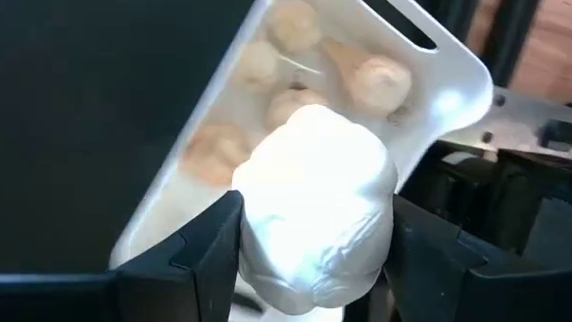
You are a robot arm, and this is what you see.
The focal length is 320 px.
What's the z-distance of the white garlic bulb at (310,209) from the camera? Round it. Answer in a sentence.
The camera is 3in from the white garlic bulb at (310,209).
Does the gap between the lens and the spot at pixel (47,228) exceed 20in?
No.
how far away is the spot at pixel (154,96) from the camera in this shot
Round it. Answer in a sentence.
The camera is 9in from the spot at pixel (154,96).
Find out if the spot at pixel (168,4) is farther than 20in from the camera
No.
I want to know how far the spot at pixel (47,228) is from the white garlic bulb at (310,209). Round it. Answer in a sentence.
I'd say 10in.
